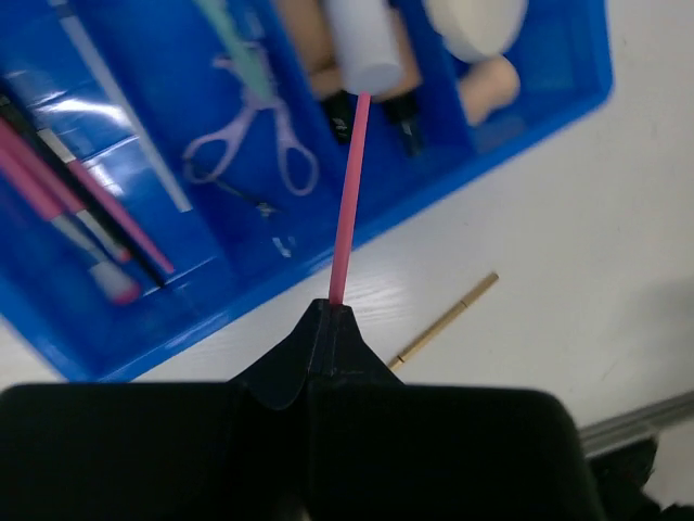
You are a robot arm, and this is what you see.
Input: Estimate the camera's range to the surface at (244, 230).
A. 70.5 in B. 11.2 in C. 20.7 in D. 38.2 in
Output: B
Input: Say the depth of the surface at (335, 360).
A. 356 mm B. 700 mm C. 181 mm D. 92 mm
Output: D
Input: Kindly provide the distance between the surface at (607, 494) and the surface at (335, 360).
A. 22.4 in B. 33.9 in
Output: A
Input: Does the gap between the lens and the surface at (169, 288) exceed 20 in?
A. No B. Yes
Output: A
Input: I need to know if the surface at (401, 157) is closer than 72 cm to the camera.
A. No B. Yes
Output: B
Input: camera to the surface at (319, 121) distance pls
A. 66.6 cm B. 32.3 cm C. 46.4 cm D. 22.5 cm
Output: D
